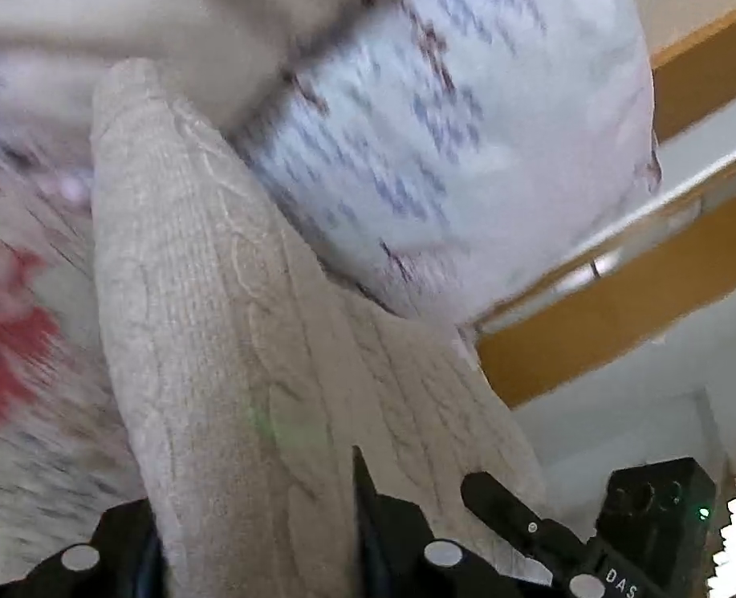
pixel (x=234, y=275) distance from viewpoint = 10.0 cm
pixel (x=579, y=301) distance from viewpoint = 172.9 cm
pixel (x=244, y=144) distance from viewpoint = 29.5 cm
